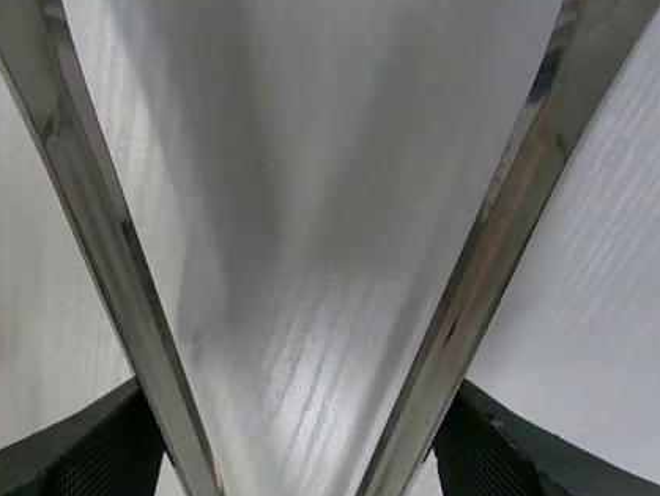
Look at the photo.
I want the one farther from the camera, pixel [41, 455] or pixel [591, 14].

Pixel [591, 14]

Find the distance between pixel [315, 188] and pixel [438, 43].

1.4 inches

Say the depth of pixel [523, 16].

4.3 inches

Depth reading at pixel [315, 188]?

5.0 inches

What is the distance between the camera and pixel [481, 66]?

4.4 inches

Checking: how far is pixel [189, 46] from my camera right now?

4.4 inches

